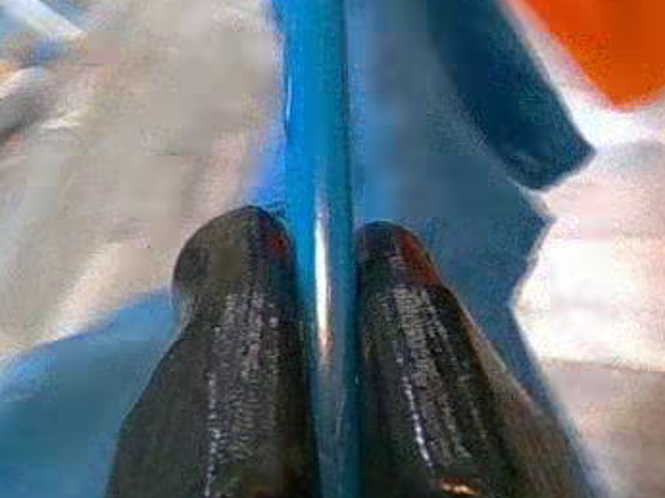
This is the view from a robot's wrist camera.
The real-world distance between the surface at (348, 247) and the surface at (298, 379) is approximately 0.02m.
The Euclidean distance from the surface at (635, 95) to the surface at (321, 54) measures 0.88m.
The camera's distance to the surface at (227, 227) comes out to 0.09m.
